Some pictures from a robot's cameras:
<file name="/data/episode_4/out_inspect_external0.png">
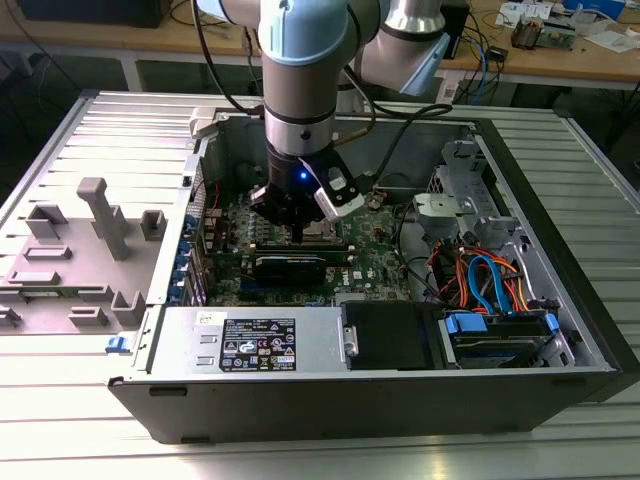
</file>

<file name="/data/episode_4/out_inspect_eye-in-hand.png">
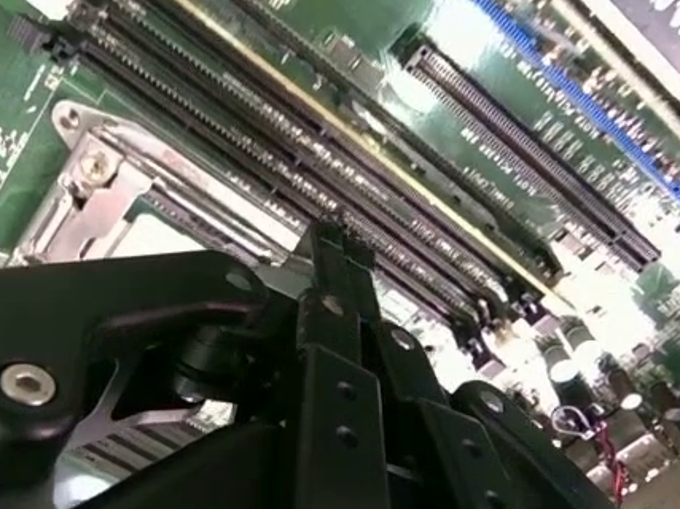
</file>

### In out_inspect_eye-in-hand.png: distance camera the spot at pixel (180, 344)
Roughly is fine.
About 10 centimeters.

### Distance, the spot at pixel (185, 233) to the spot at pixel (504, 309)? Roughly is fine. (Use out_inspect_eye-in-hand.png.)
About 9 centimeters.

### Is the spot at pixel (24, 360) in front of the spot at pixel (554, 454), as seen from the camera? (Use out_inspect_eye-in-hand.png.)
Yes.

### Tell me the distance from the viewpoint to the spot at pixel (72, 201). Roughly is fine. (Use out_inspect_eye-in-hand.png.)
About 17 centimeters.

